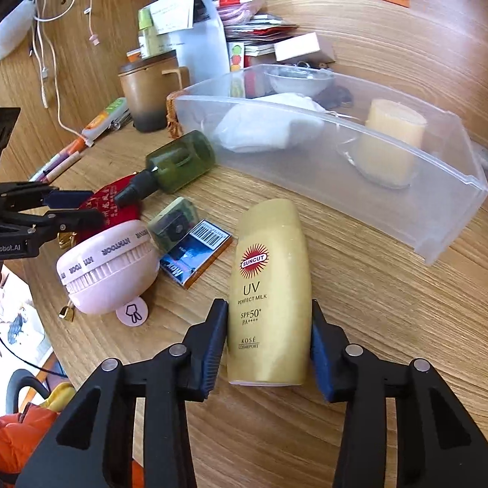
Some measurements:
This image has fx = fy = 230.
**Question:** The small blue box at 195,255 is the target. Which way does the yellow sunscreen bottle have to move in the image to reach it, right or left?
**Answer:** Left

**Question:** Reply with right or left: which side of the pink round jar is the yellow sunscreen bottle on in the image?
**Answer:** Right

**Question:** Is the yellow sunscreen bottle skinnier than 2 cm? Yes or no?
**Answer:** No

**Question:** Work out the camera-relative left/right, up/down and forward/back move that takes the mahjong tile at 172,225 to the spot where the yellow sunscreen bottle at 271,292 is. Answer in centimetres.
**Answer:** Right 6 cm / down 3 cm / back 4 cm

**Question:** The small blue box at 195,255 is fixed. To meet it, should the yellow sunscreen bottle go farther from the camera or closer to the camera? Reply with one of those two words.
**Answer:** Farther

